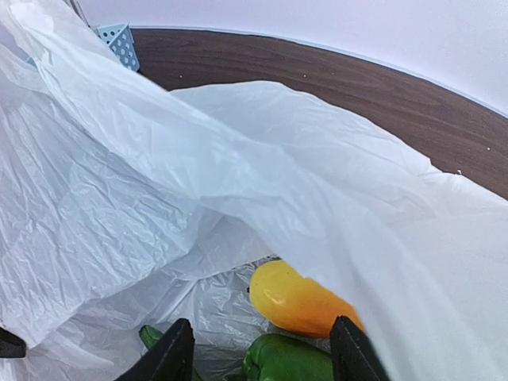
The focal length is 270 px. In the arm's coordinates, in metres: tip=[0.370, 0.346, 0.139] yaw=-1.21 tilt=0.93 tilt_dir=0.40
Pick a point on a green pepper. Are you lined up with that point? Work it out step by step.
Green pepper: pixel (275, 357)
Spot straight below the gripper: (270, 330)
Error right in the picture ~ 0.004 m
Error up in the picture ~ -0.019 m
Picture right, in the arm's axes = (cos(yaw), sin(yaw)) = (cos(-1.21), sin(-1.21)) = (0.353, -0.936)
Picture up, in the arm's axes = (-sin(yaw), cos(yaw)) = (0.936, 0.353)
Move = error right * picture right + error up * picture up = 0.004 * (0.353, -0.936) + (-0.019) * (0.936, 0.353) = (-0.016, -0.010) m
New position = tip + move = (0.370, 0.346) + (-0.016, -0.010) = (0.354, 0.336) m
Length of the move = sqrt((-0.016)**2 + (-0.010)**2) = 0.019 m
Lined up (within 0.02 m)? 0.019 < 0.02, so yes
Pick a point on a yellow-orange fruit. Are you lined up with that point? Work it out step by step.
Yellow-orange fruit: pixel (298, 305)
Spot straight below the gripper: (270, 330)
Error right in the picture ~ 0.020 m
Error up in the picture ~ 0.015 m
Picture right, in the arm's axes = (cos(yaw), sin(yaw)) = (cos(-1.21), sin(-1.21)) = (0.353, -0.936)
Picture up, in the arm's axes = (-sin(yaw), cos(yaw)) = (0.936, 0.353)
Move = error right * picture right + error up * picture up = 0.020 * (0.353, -0.936) + 0.015 * (0.936, 0.353) = (0.021, -0.013) m
New position = tip + move = (0.370, 0.346) + (0.021, -0.013) = (0.391, 0.333) m
Length of the move = sqrt(0.021**2 + (-0.013)**2) = 0.025 m
Lined up (within 0.02 m)? 0.025 >= 0.02, so no
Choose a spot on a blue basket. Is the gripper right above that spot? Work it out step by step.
Blue basket: pixel (117, 36)
Spot straight below the gripper: (270, 330)
Error right in the picture ~ -0.188 m
Error up in the picture ~ 0.322 m
Picture right, in the arm's axes = (cos(yaw), sin(yaw)) = (cos(-1.21), sin(-1.21)) = (0.353, -0.936)
Picture up, in the arm's axes = (-sin(yaw), cos(yaw)) = (0.936, 0.353)
Move = error right * picture right + error up * picture up = -0.188 * (0.353, -0.936) + 0.322 * (0.936, 0.353) = (0.235, 0.290) m
New position = tip + move = (0.370, 0.346) + (0.235, 0.290) = (0.605, 0.636) m
Length of the move = sqrt(0.235**2 + 0.290**2) = 0.373 m
Lined up (within 0.02 m)? 0.373 >= 0.02, so no
